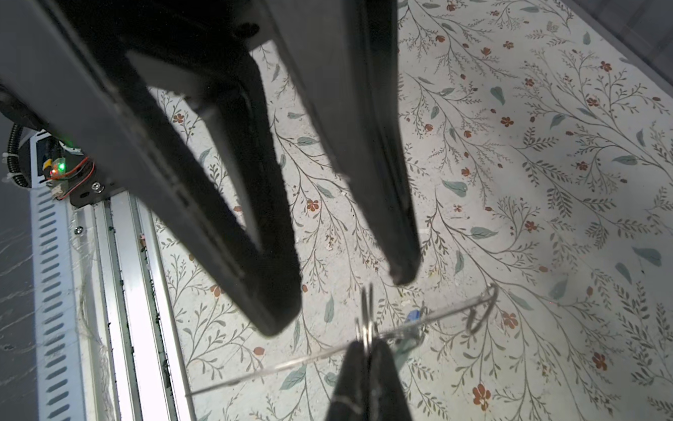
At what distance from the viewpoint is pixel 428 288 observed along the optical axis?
37.8 centimetres

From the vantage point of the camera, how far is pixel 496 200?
0.403 meters

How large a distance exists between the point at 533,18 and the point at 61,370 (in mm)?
754

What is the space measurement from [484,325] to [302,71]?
37.1 centimetres

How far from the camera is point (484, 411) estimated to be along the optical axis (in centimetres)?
33.4

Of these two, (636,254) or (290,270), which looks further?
(636,254)

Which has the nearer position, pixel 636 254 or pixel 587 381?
pixel 587 381

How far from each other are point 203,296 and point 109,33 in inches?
14.59

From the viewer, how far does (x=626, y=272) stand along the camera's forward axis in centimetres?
36.0

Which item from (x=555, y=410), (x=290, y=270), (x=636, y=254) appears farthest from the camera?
(x=636, y=254)

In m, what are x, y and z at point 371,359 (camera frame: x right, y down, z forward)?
(0.009, 0.034, 0.088)

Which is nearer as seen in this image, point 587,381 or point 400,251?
point 400,251

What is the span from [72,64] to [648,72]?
0.667m

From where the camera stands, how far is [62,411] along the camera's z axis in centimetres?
37.6

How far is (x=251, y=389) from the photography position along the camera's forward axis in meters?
0.365

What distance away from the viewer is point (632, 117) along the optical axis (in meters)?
0.423

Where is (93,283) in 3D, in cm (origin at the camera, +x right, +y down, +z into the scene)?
(-26.7, 7.1, 41.9)

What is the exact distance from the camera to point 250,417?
0.357 metres

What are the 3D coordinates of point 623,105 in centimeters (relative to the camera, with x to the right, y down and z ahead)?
(41.0, -13.9, 43.1)

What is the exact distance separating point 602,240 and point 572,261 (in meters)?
0.047

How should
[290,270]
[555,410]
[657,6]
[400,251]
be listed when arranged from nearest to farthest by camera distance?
[400,251], [290,270], [555,410], [657,6]

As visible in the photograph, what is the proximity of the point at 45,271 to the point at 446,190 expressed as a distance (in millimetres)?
471

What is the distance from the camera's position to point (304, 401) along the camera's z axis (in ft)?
1.166
